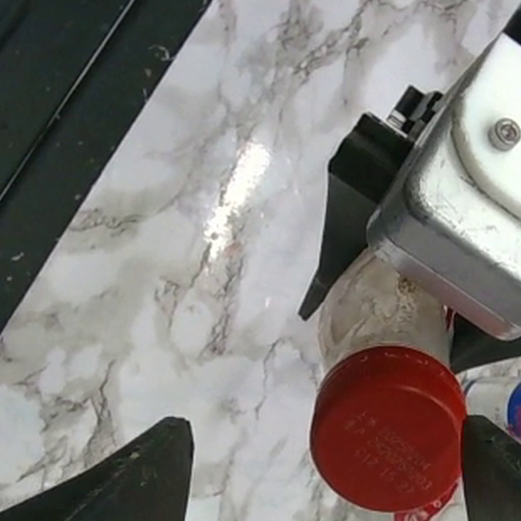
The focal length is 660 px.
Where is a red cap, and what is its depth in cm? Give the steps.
Position in the image: (385, 436)
Endpoints: (380, 509), (394, 347)
Apparent size = sqrt((394 - 380)**2 + (509 - 347)**2) = 163 px
Physical size ~ 4.2 cm
Distance from the camera = focal length * physical size / apparent size = 660 * 4.2 / 163 = 17.0 cm
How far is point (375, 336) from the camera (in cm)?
19.0
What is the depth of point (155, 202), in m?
0.413
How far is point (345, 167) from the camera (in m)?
0.175
